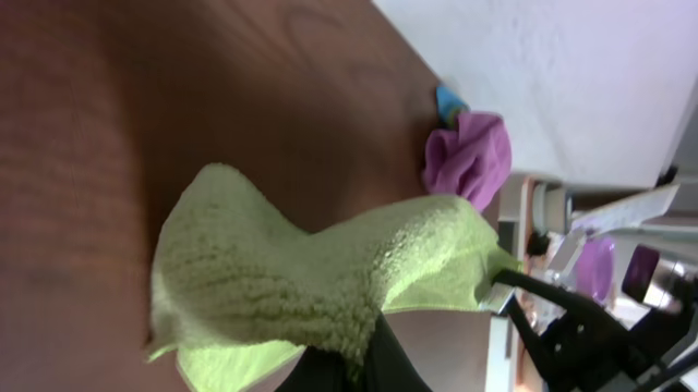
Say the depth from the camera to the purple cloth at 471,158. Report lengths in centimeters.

53.0 cm

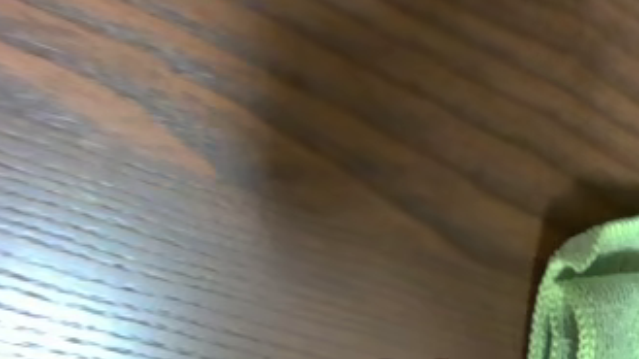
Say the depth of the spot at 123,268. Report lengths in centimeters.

17.3 cm

